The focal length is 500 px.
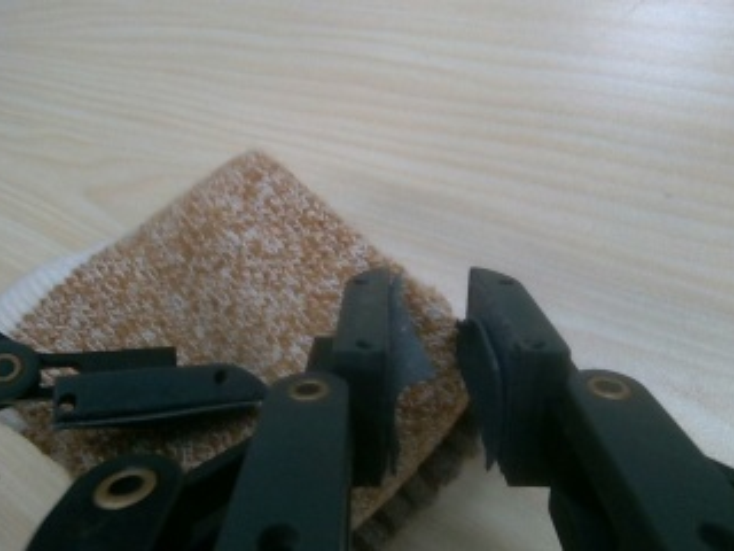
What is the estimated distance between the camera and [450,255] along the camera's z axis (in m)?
0.194

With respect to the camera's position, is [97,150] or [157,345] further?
[97,150]

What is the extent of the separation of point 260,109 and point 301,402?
230 millimetres

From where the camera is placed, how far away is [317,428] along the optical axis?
5.8cm

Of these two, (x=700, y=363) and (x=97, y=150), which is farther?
(x=97, y=150)

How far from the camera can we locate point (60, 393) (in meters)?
0.097

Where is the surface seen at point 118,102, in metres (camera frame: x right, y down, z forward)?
(-0.150, -0.105, 0.304)

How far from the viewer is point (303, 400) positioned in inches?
2.51

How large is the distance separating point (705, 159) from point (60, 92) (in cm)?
36.4

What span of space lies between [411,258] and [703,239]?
0.103 metres

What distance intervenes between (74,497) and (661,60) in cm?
24.0

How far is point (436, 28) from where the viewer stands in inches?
9.73

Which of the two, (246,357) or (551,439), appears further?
(246,357)

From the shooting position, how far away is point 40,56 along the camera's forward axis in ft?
1.164

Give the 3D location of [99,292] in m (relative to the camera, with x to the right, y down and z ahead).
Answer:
(-0.075, 0.005, 0.142)

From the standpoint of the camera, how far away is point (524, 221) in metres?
0.190

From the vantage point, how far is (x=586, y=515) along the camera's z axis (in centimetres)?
6.0
